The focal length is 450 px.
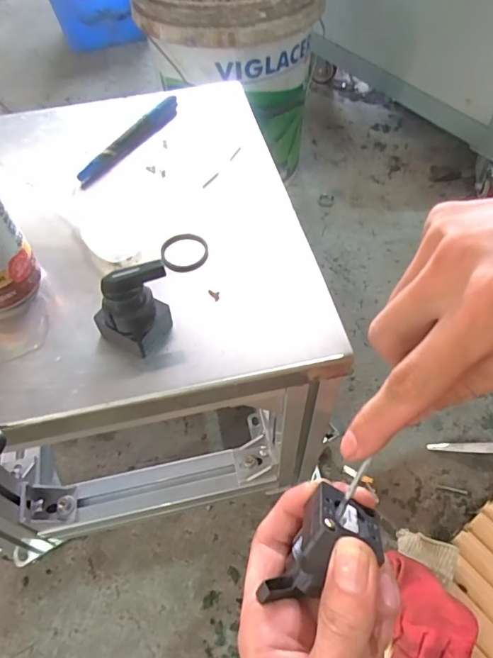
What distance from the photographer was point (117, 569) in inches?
21.09

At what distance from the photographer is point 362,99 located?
113.5 cm

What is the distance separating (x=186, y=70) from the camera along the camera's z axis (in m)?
0.71

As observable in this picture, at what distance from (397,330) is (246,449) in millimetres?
292

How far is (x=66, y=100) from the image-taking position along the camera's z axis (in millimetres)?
1229

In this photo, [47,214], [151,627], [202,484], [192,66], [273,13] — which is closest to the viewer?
[47,214]

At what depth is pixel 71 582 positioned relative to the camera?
0.53 m

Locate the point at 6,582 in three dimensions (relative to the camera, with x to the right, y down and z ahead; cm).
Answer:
(-28.3, 29.8, 53.5)

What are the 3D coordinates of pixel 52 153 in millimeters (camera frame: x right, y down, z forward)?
(-171, -155, 401)

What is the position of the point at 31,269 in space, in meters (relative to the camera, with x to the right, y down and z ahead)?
(-0.141, -0.039, 0.298)

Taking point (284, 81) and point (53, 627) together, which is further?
point (284, 81)

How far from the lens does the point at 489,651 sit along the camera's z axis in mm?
440

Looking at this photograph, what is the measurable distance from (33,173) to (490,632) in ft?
1.99

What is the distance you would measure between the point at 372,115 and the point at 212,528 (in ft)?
3.27

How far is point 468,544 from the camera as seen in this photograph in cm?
49.6

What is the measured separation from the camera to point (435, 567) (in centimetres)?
46.5

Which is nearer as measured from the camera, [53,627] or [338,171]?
[53,627]

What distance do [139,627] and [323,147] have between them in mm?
945

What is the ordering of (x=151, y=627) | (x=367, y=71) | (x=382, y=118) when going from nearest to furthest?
(x=151, y=627), (x=367, y=71), (x=382, y=118)

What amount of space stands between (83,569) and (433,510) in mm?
429

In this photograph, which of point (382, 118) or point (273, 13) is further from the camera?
point (382, 118)

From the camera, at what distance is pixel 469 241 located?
0.17 metres

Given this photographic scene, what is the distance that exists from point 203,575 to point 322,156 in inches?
33.27
